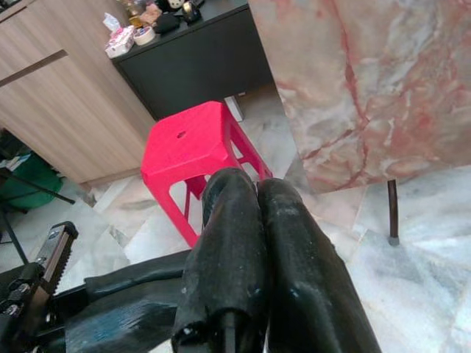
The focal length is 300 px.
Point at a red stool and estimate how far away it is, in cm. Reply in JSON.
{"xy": [188, 147], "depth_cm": 82.0}
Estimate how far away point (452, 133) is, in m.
0.629
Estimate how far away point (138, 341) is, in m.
0.121
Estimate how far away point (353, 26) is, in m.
0.493
